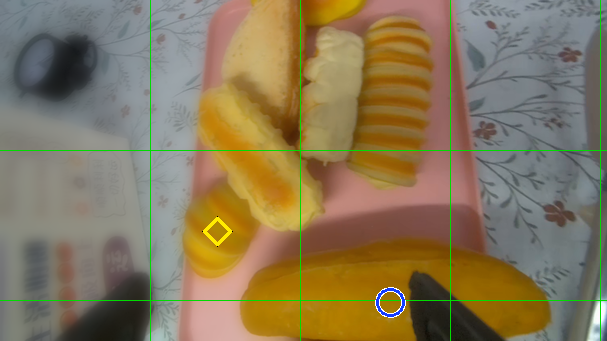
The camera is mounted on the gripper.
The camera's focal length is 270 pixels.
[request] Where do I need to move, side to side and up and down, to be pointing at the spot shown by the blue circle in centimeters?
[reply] right by 7.4 centimeters, then down by 8.5 centimeters
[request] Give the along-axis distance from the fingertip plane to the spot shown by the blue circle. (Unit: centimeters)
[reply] about 5.1 centimeters
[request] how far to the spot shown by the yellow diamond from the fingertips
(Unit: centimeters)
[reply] about 15.6 centimeters
